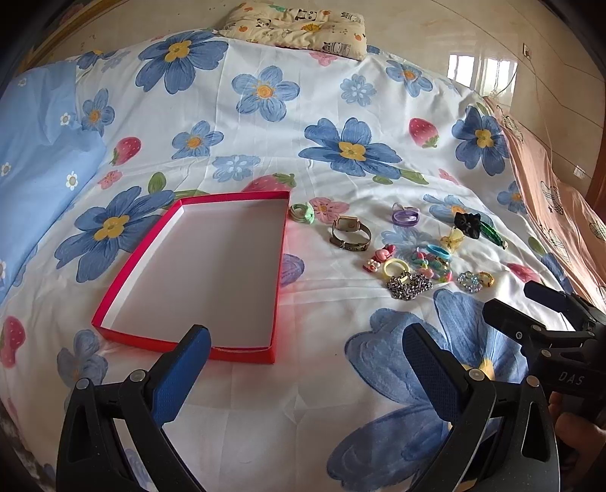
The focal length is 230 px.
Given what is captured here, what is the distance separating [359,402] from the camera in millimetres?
152

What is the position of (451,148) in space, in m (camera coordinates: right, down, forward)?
(0.496, -0.377, 0.625)

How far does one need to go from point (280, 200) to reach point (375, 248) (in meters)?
0.181

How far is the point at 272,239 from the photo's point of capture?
0.324 meters

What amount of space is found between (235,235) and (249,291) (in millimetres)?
117

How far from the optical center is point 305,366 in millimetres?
178

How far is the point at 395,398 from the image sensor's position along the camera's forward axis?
0.153 meters

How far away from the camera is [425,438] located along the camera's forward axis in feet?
0.413

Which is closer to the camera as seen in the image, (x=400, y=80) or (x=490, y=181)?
(x=400, y=80)

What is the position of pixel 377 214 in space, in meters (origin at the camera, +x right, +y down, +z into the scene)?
(0.122, -0.076, 0.385)

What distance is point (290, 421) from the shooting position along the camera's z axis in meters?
0.139

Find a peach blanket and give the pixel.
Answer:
[548,197]

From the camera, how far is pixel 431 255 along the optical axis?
305mm

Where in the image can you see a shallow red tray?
(274, 280)

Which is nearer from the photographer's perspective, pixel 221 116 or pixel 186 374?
pixel 186 374

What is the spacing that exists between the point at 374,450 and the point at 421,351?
0.351 feet

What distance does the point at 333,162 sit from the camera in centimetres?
54.8

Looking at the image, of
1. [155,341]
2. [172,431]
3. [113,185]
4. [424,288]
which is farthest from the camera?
[113,185]

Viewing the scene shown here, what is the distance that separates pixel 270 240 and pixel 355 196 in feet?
0.647
